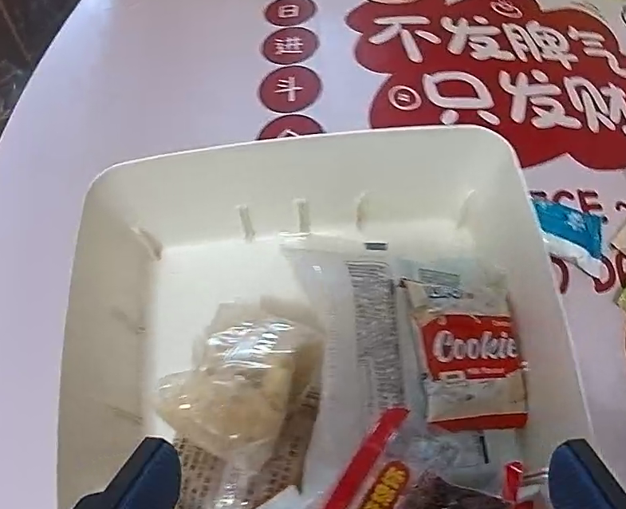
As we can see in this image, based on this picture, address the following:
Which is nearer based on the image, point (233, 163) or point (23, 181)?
point (233, 163)

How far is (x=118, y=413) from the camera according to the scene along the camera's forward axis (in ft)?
0.832

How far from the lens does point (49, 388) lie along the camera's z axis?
0.294 m

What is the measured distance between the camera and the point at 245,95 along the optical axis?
0.414 m

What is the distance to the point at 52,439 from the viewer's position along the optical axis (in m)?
0.276

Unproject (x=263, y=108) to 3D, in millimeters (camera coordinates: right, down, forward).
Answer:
(-43, -124, 403)

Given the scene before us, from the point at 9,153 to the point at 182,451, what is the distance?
1.198 ft

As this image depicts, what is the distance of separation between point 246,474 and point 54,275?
224mm

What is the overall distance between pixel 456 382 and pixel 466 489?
2.10 inches

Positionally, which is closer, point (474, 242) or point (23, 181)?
point (474, 242)

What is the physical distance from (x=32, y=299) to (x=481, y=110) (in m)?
0.391

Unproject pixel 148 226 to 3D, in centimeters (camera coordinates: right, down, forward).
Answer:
(-10.9, -2.0, 31.3)

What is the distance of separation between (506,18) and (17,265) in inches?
20.78

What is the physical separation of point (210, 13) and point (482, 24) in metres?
0.292

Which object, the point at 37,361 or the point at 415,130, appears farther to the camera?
the point at 37,361

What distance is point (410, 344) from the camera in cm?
23.4

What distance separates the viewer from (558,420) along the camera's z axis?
0.662ft

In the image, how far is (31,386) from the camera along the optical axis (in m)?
0.296

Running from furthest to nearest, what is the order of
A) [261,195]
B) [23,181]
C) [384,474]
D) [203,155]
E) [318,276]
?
1. [23,181]
2. [261,195]
3. [203,155]
4. [318,276]
5. [384,474]

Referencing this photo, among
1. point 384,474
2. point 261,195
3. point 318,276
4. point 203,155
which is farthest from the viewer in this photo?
point 261,195

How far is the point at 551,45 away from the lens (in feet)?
1.435

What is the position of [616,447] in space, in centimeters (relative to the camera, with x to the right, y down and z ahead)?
(18.8, 11.6, 24.5)

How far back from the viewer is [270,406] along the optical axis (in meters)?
0.225
